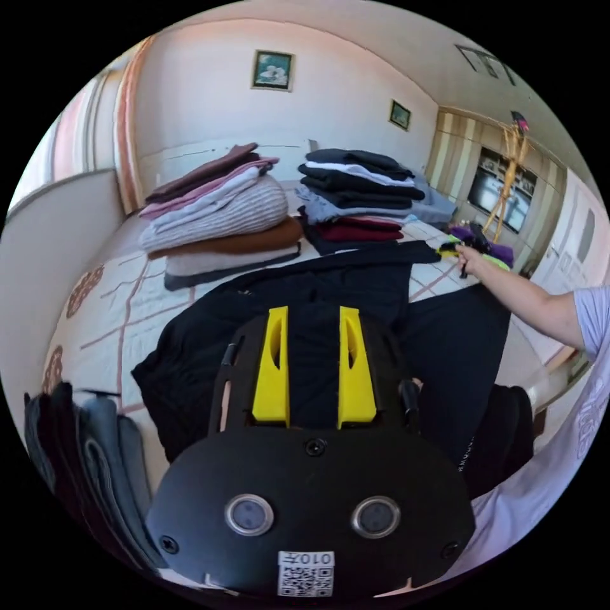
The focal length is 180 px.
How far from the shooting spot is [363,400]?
6.7 cm

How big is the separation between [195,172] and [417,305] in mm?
663

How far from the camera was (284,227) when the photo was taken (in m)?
0.49

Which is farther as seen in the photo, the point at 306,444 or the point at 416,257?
the point at 416,257

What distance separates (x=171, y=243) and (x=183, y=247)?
0.04 meters

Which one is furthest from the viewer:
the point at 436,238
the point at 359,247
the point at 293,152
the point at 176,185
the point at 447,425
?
the point at 293,152

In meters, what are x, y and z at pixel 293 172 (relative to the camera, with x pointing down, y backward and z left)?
(-1.945, -2.055, 0.186)

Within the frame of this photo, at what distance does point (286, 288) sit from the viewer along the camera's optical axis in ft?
1.46

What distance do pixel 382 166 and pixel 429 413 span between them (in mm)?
701

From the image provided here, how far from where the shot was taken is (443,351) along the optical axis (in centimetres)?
33.6

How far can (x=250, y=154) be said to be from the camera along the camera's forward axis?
326mm

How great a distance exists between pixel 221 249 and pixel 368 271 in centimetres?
44.0

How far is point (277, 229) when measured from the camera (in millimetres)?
480

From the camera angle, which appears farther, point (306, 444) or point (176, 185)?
point (176, 185)

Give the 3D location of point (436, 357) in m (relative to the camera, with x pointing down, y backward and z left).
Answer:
(0.102, -0.324, -0.286)

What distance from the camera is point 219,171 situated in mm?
314

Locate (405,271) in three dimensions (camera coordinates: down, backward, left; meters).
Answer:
(-0.146, -0.582, -0.359)

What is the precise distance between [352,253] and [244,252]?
361mm

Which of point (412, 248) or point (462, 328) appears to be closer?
point (462, 328)

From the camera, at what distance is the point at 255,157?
0.34m

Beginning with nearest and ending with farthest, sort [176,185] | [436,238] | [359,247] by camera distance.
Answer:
[176,185] → [359,247] → [436,238]

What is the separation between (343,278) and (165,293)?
1.747 feet

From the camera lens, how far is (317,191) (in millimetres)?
553
